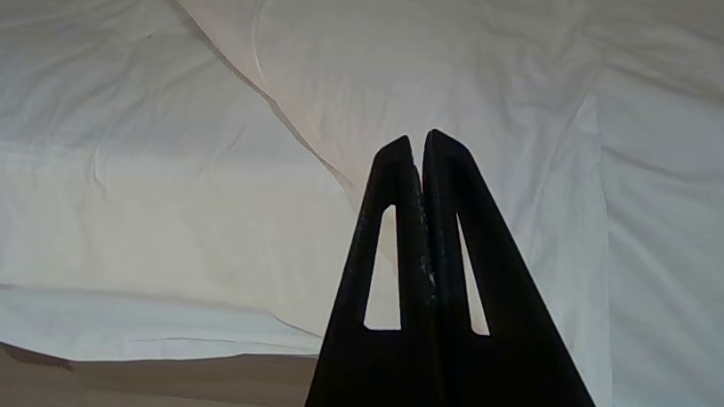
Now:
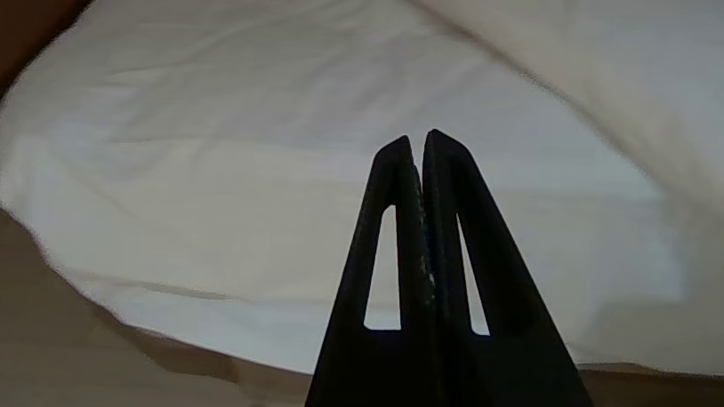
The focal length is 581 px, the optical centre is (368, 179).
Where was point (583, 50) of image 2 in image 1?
[258, 48]
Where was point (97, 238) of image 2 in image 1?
out of view
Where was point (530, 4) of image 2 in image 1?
[228, 4]
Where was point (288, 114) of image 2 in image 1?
[13, 109]
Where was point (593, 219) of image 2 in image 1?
[284, 213]
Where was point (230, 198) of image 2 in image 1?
out of view
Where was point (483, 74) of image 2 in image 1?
[203, 71]
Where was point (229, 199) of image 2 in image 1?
out of view
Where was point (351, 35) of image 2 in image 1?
[104, 34]
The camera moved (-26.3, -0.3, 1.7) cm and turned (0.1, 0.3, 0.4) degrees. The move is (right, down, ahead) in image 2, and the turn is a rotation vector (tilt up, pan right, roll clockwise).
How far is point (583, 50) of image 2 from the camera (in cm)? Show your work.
Match in image 1: (258, 48)
Lens distortion: small
Corrected for the turn = (258, 48) rotated by (-0.1, -0.3, -0.4) degrees = (254, 50)
Shift in x = 254 - 583 = -329 px
Pixels from centre = 254 - 368 = -114 px
Depth = (focal length * move right - pixels from centre * move ahead) / shift = (581 * (-26.3) - (-114) * 1.7) / (-329) = (-15280.3 - (-193.8)) / (-329) = -15086.5 / (-329) = 45.9 cm
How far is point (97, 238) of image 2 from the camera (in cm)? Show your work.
Match in image 1: out of view, so can't triangulate
Estimated depth ~ 59.3 cm
